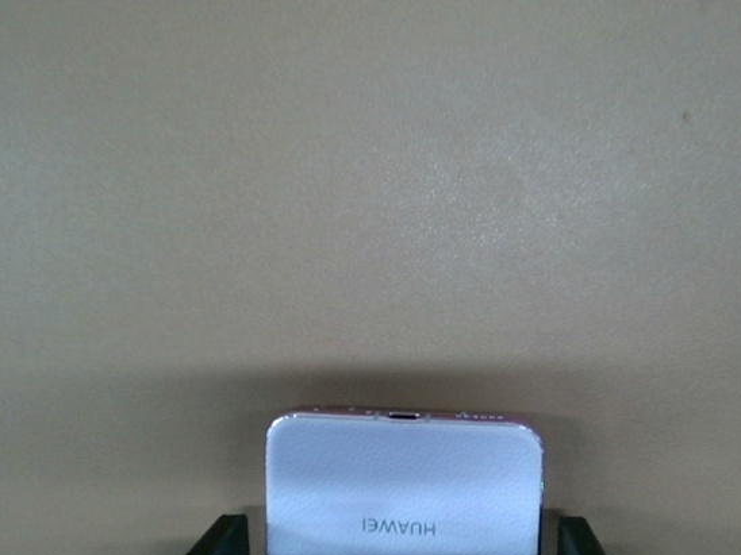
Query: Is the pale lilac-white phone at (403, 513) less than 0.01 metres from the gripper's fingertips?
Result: No
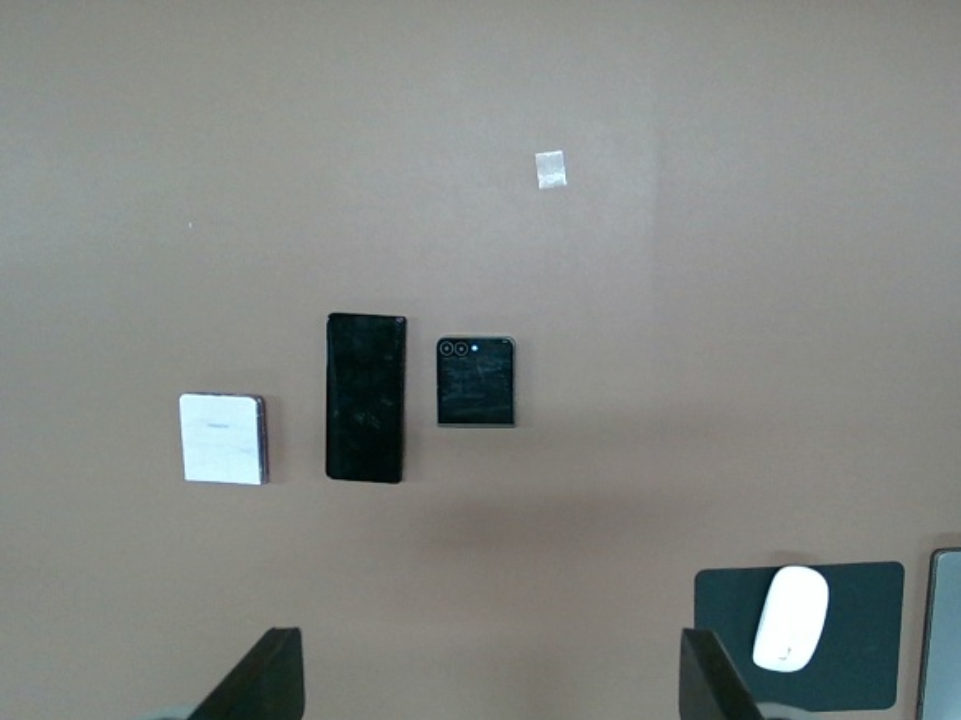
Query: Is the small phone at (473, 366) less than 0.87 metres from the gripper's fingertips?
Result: Yes
